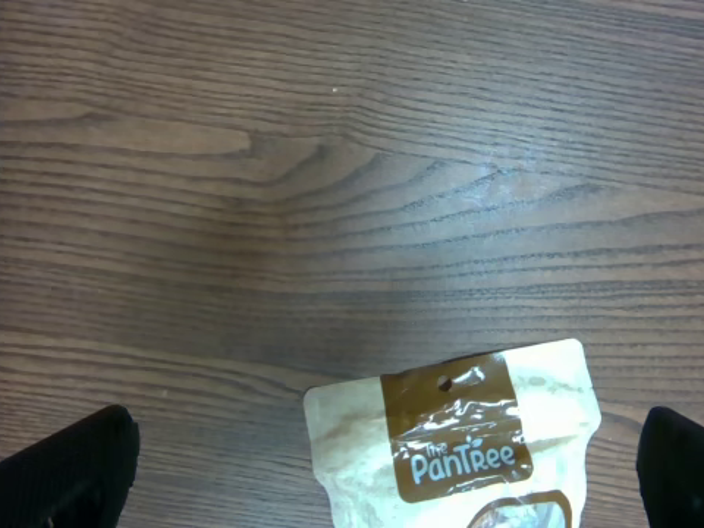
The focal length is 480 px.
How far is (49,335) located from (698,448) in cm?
29.5

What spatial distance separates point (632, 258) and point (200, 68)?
0.25m

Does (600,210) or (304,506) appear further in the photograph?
(304,506)

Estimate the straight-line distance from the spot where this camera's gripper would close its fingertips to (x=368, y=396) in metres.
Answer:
0.17

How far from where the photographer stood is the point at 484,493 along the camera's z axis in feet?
0.78

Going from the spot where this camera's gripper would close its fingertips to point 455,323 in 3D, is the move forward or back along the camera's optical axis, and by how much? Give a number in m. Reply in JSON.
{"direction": "forward", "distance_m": 0.163}

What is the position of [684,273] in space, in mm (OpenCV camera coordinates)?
(183, 5, 250)

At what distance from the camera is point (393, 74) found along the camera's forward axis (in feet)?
0.81

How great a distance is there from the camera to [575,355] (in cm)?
25.5

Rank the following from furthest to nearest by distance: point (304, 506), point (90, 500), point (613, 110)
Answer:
point (304, 506) → point (613, 110) → point (90, 500)

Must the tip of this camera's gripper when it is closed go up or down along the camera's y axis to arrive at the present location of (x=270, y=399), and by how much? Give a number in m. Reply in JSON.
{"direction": "down", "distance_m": 0.041}

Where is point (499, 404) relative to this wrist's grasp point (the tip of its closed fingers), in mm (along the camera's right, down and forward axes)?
(73, 40, 152)

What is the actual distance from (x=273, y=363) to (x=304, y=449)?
5.3 centimetres

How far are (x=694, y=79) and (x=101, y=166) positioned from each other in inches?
12.53

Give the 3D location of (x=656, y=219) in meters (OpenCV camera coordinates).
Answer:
(0.166, -0.024, 0.248)

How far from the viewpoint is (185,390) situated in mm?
268

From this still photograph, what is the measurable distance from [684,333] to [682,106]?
0.407 ft

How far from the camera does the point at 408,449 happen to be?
246mm

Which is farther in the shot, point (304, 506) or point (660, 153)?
point (304, 506)

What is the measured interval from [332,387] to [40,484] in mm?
200

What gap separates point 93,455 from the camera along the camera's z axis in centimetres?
8.2

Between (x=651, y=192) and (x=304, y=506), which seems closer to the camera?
(x=651, y=192)

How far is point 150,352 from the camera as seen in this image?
0.876 feet

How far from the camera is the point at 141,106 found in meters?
0.26

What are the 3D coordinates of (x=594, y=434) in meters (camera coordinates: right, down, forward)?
(0.138, 0.097, 0.261)

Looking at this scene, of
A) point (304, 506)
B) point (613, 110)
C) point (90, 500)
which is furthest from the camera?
point (304, 506)

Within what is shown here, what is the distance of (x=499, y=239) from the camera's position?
0.25 m
